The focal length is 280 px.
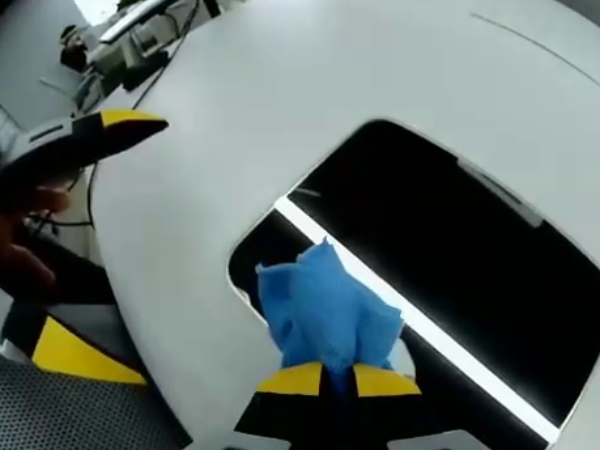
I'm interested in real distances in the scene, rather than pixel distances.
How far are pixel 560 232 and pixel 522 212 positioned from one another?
0.126 feet

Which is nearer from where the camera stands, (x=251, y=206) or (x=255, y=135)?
(x=251, y=206)

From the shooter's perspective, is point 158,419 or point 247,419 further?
point 158,419

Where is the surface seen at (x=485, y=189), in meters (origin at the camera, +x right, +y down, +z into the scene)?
(0.120, -0.026, 0.150)

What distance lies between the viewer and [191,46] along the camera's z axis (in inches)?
15.95

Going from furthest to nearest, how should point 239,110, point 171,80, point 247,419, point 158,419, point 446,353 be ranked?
1. point 171,80
2. point 239,110
3. point 158,419
4. point 446,353
5. point 247,419

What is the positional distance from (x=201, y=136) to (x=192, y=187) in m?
0.063

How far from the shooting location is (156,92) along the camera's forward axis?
13.58 inches

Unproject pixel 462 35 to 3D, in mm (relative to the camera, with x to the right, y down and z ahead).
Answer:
(200, -252, 250)

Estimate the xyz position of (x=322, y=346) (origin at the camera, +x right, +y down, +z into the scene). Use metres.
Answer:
(0.009, 0.054, 0.115)

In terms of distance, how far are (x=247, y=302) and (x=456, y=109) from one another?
0.727 ft

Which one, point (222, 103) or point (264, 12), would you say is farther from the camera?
point (264, 12)

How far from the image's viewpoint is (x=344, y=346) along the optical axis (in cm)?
11.2

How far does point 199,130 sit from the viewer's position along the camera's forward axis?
256 mm

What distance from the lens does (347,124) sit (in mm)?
209

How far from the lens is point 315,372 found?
9.4 centimetres

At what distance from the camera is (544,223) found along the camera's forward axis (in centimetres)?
12.8

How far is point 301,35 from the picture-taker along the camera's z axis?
1.016 ft

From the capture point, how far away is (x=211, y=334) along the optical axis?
0.524ft

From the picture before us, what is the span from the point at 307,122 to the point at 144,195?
0.166 meters

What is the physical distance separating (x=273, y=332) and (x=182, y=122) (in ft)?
0.816

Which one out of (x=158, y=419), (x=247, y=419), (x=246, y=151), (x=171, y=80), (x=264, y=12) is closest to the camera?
(x=247, y=419)

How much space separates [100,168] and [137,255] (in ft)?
0.624
